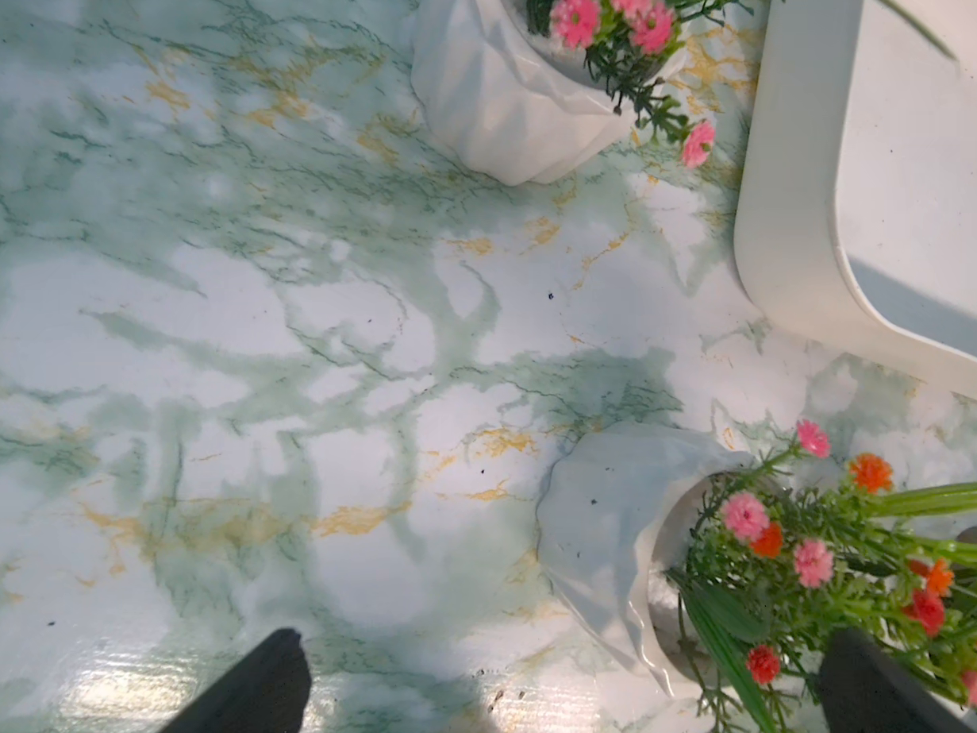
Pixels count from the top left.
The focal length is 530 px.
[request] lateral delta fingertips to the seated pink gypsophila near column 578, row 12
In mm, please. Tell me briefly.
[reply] Just about 5 mm to the right.
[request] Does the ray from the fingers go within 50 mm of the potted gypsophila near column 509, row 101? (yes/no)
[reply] No
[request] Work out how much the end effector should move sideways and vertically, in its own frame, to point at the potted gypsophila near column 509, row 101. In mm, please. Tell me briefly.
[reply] Go 15 mm to the left and 79 mm up.
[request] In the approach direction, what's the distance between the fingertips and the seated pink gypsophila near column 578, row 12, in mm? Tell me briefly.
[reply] About 64 mm.
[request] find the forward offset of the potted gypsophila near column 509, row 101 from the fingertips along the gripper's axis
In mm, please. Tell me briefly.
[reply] Around 137 mm to go.
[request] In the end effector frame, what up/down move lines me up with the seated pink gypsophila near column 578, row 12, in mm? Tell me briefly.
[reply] Just 98 mm up.
